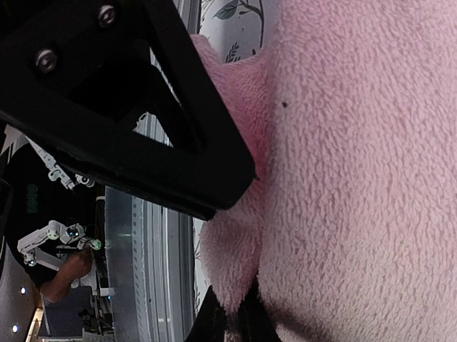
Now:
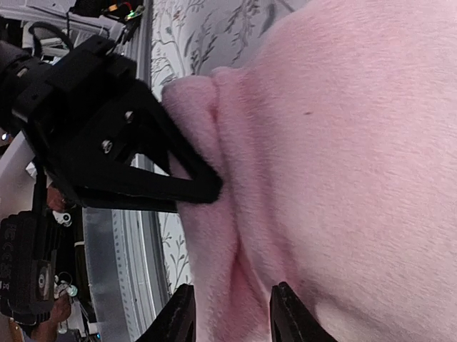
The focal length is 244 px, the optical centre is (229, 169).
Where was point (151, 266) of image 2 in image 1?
[174, 272]
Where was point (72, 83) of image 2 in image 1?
moved
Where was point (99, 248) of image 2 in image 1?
[117, 215]
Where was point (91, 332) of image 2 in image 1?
[101, 294]
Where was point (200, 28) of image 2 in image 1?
out of view
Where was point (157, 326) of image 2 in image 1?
on the gripper
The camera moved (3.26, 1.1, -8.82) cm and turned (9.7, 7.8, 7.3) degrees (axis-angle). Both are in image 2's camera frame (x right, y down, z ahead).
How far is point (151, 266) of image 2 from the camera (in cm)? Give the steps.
In image 1: (174, 272)
Lens distortion: too large to triangulate
Depth by eye ≈ 24.5 cm
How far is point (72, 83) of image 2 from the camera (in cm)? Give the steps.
In image 1: it moved, so can't triangulate
Depth by eye ≈ 8.6 cm
